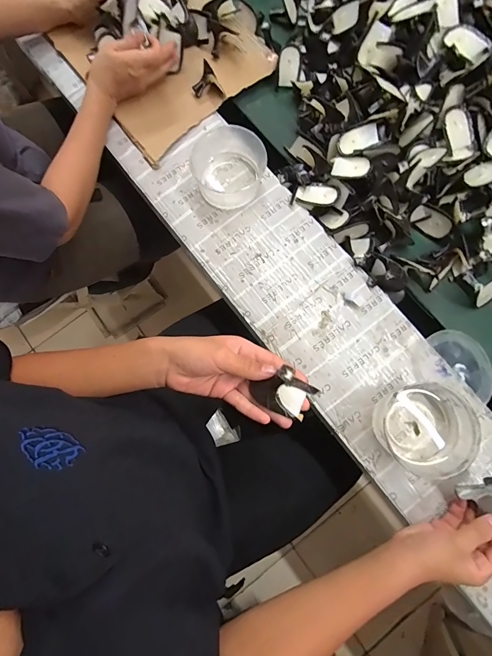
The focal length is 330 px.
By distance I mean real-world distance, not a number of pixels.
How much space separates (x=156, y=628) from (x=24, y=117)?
936mm

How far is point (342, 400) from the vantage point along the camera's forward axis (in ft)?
1.668

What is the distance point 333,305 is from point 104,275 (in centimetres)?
50.7

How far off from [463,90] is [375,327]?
14.58 inches

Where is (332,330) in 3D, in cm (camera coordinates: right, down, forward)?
(13.2, 0.2, 52.6)

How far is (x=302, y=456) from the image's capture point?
56.9 cm

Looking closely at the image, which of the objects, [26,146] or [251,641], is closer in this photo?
[251,641]

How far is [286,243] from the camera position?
0.549 metres

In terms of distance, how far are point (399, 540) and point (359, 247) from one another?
1.377ft

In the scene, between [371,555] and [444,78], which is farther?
[444,78]

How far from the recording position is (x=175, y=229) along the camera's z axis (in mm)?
559

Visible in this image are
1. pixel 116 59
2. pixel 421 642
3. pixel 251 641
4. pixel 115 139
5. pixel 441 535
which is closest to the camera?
pixel 251 641

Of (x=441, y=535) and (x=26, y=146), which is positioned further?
(x=26, y=146)

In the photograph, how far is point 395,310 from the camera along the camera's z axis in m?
0.534

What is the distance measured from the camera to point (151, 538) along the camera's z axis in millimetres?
235

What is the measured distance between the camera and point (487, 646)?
114.4 cm

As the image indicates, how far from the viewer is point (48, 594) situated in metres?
0.162

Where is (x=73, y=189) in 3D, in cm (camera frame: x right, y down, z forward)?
(-29.5, -23.6, 54.8)

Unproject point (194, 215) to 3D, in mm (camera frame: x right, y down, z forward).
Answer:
(-88, -192, 556)

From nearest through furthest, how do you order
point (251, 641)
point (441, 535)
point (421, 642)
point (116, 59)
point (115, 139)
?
point (251, 641) < point (441, 535) < point (116, 59) < point (115, 139) < point (421, 642)

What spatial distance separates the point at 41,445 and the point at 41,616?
10.1cm

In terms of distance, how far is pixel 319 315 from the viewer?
0.530 metres

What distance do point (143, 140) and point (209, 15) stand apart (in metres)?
0.265
